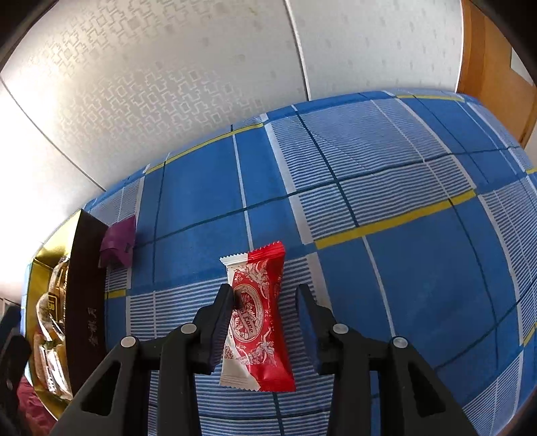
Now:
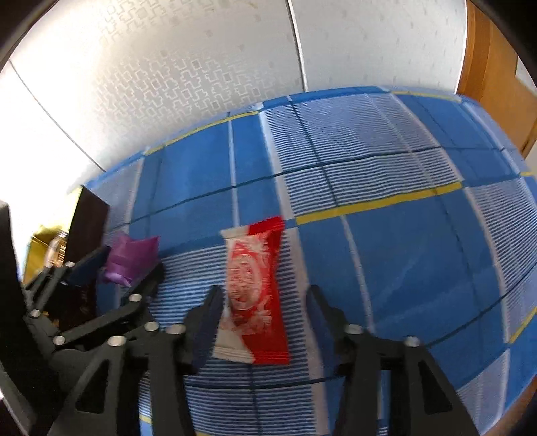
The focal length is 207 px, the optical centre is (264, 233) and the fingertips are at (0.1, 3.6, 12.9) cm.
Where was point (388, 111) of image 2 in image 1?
[396, 118]
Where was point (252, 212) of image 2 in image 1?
[266, 237]
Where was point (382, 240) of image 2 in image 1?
[404, 261]
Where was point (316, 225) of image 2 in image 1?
[337, 248]
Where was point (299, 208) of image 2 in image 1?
[318, 230]
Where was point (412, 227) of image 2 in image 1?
[432, 244]
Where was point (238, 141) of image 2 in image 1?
[244, 157]
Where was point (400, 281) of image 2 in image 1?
[423, 302]
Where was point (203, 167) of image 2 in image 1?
[208, 188]
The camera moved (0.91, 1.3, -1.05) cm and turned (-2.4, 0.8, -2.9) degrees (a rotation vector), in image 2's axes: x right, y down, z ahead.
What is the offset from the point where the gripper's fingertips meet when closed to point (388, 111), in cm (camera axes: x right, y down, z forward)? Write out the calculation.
Match in image 1: (396, 118)
Lens distortion: too large to triangulate
Depth ≈ 17.5 cm
Right of the camera ≈ 14.3 cm
Down from the camera ≈ -14.1 cm
Offset = (right, down, depth) - fingertips = (14.3, -14.1, 17.5) - (0.1, 3.6, 12.9) = (14.2, -17.7, 4.6) cm
Would the fingertips close on that exact spot? no
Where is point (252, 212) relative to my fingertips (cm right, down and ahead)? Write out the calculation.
Match in image 1: (266, 237)
Lens distortion: small
Without the rotation = (266, 237) rotated by (2.4, -0.8, 2.9) degrees = (263, 228)
Parallax in y = 228 - 212 = 16 px
Pixels from centre = 228 - 233 = -5 px
Depth = (focal length * move down - pixels from centre * move ahead) / parallax = (207 * 1.3 - (-5) * (-1.05)) / 16 = (269.1 - 5.25) / 16 = 263.85 / 16 = 16.5 cm
Right of the camera = (x - centre x) * depth / focal length = (252 - 264) * 16.5 / 207 = -1.0 cm
Down from the camera = (y - centre y) * depth / focal length = (212 - 233) * 16.5 / 207 = -1.7 cm
Offset = (right, down, depth) - fingertips = (-1.0, -1.7, 16.5) - (0.1, 3.6, 12.9) = (-1.1, -5.3, 3.6) cm
Would the fingertips close on that exact spot? no
